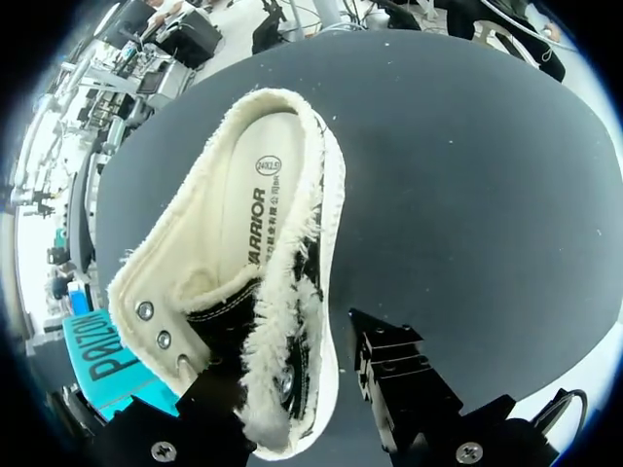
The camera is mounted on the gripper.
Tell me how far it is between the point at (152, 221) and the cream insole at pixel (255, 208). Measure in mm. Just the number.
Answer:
184
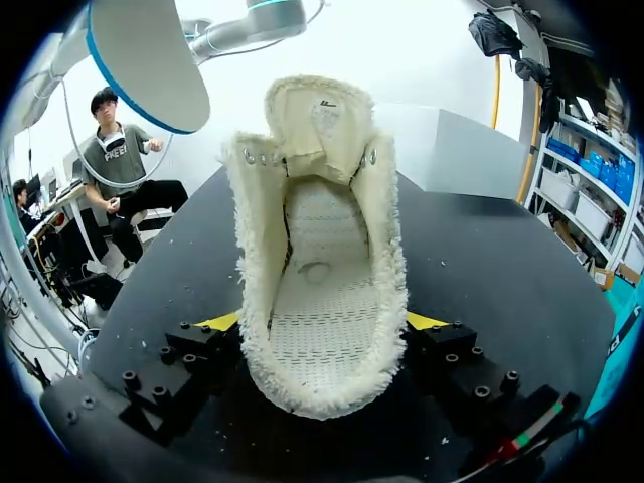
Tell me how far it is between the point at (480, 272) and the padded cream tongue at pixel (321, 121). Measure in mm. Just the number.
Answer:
198
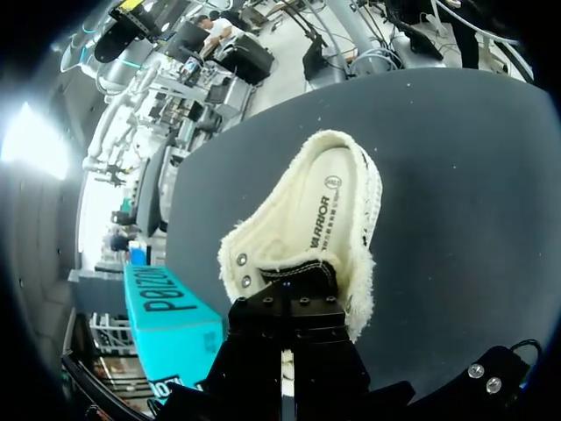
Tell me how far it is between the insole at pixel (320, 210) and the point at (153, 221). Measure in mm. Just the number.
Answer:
1211
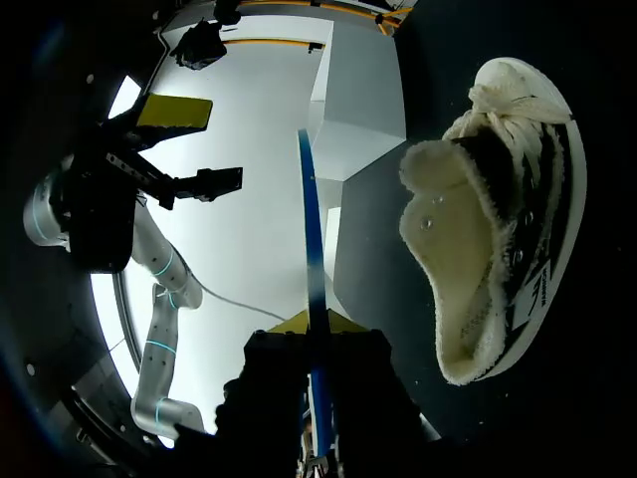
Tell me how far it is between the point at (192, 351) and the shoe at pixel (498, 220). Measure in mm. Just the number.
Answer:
1837
